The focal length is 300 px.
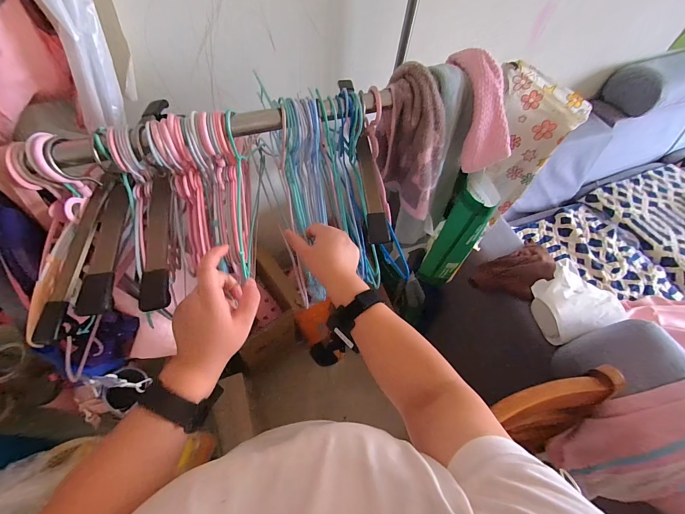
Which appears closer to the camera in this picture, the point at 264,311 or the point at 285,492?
the point at 285,492

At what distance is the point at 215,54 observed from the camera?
2.205 ft

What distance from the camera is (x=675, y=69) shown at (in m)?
1.11

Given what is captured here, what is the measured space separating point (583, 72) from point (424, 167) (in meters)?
1.39

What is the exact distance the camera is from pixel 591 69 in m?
1.30

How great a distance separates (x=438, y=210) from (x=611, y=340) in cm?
46.0

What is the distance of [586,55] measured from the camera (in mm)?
1278

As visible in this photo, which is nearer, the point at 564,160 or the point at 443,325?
the point at 443,325

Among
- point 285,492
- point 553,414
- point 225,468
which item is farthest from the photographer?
point 553,414

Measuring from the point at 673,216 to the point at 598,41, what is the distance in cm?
86.4

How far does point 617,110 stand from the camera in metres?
1.31

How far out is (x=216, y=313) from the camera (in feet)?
1.09

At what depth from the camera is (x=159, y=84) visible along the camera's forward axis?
66.3cm

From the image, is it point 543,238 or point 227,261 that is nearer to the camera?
point 227,261

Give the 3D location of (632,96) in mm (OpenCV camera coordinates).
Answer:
(1186, -658, 1235)

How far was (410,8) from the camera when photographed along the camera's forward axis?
66.6 centimetres

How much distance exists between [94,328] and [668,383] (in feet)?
3.27

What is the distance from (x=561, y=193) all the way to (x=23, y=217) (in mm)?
1818

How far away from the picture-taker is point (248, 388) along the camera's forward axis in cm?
112.9

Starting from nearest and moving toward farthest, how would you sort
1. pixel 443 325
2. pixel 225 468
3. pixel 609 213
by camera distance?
pixel 225 468, pixel 443 325, pixel 609 213

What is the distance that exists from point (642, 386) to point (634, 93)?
1.26 metres

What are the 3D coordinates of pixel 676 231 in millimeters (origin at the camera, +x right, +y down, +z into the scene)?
(1524, -117, 1375)

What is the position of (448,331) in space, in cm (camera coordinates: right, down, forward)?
(36.7, 25.7, 104.3)
